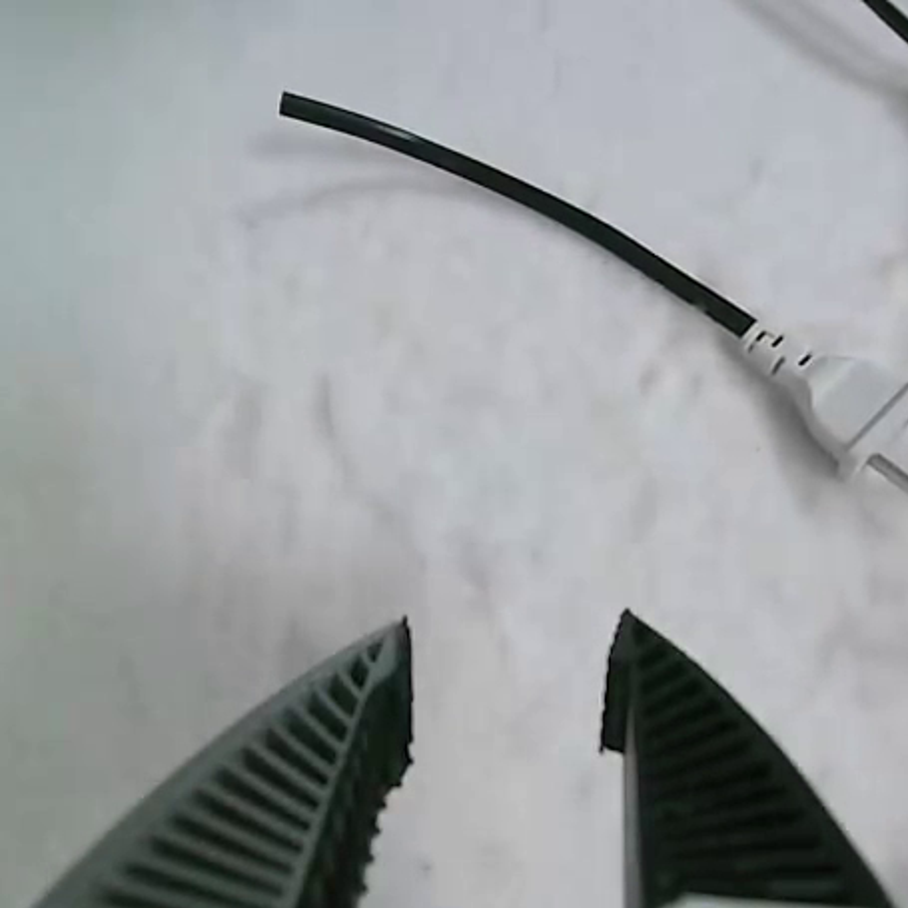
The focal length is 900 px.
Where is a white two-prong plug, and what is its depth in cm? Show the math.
Position in the image: (855, 408)
Edge pixels: (838, 467), (873, 365)
Apparent size = √((873 − 838)² + (467 − 365)²) = 108 px
Physical size ≈ 2.2 cm
Distance from the camera = focal length × physical size ÷ apparent size = 900 × 2.2 ÷ 108 = 18.3 cm
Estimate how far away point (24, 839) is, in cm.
19.2
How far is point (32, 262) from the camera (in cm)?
24.0
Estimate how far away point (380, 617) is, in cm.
19.6
